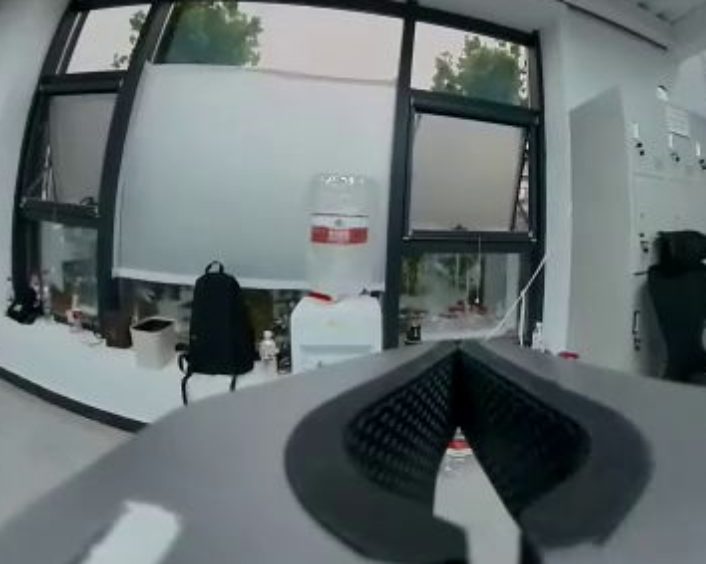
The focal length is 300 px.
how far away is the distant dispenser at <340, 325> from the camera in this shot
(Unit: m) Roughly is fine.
1.07 m, roughly.

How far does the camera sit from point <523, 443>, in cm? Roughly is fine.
Point <523, 443> sits about 7 cm away.

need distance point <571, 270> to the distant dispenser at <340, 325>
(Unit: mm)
~1237 mm

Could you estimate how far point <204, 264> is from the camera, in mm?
It's roughly 1767 mm from the lens.

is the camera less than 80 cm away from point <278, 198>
no

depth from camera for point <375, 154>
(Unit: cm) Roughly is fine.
163 cm.

